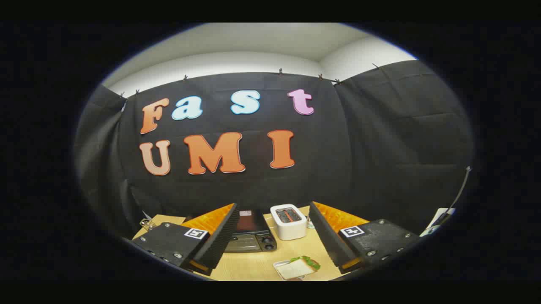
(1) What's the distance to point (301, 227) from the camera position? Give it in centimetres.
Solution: 47.5 cm
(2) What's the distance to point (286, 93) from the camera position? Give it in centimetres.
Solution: 90.7 cm
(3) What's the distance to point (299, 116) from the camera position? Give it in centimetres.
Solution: 92.0 cm
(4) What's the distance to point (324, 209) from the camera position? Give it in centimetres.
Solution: 12.4 cm
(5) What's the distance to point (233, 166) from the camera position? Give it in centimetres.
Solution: 82.2 cm
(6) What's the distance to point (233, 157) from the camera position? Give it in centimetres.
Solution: 82.2 cm
